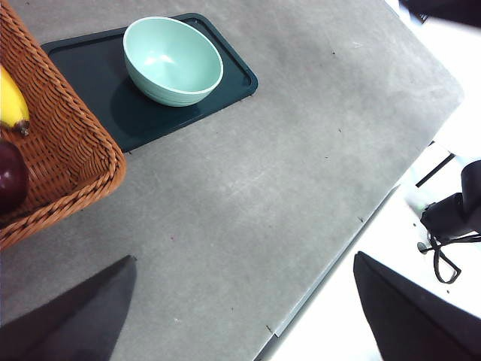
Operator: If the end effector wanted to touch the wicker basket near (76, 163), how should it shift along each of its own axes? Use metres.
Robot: 0.168 m to the left, then 0.031 m down, then 0.217 m forward.
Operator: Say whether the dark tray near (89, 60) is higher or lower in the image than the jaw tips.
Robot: Higher.
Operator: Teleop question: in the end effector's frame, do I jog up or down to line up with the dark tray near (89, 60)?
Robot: Up.
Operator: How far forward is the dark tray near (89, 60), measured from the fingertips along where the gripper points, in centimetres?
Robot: 34.7 cm.
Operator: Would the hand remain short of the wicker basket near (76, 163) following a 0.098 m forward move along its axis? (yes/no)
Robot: Yes.
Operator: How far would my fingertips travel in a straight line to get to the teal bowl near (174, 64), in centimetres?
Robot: 41.5 cm.
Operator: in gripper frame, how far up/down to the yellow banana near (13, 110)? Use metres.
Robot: 0.022 m up.
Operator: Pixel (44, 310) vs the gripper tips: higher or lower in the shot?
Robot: Lower.
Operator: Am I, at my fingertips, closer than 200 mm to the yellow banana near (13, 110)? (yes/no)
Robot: No.
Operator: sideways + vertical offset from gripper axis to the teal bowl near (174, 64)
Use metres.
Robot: 0.101 m to the left, then 0.056 m up.
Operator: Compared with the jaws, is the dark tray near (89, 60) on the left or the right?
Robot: Left.
